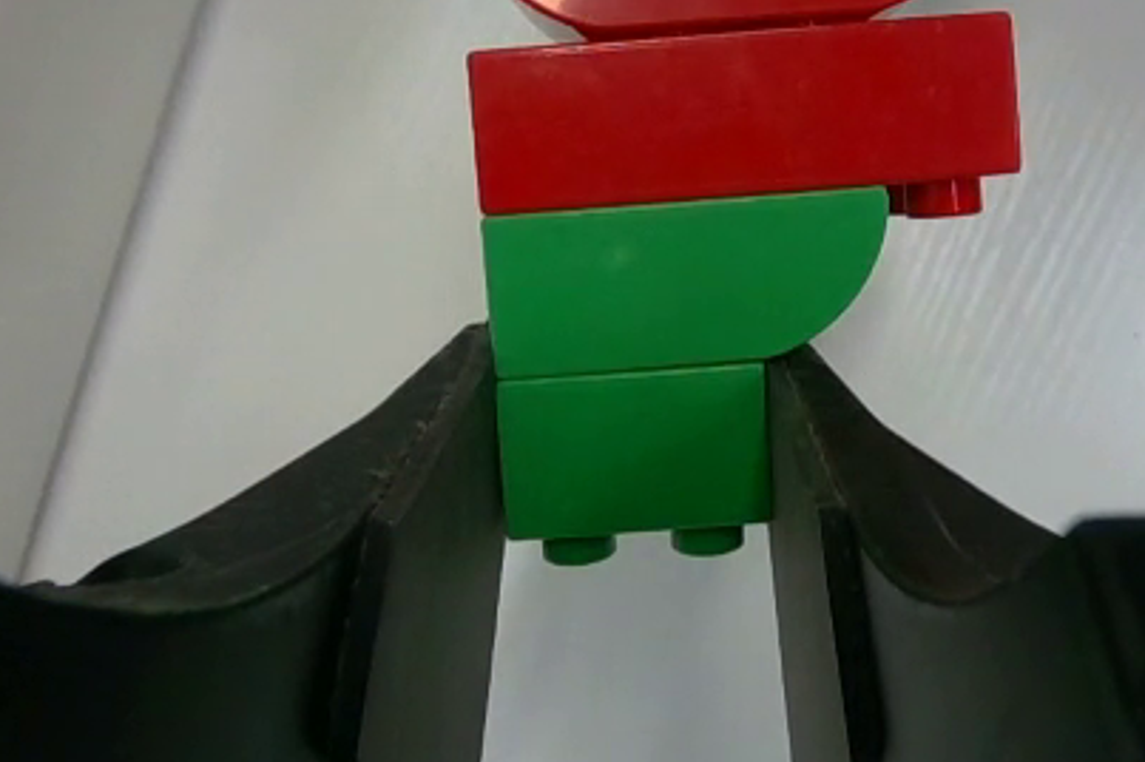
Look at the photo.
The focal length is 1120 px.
Filling the blank in 'the red lego seen at (x=885, y=103) is to the ___ of the green lego seen at (x=643, y=447)', which word makes it false, right or left? Format: JSON
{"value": "left"}
If the arms must not cross, with one working from the image's left and the other from its right, which object goes to the right arm, the red lego seen at (x=885, y=103) or the green lego seen at (x=643, y=447)? Format: JSON
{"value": "the red lego"}
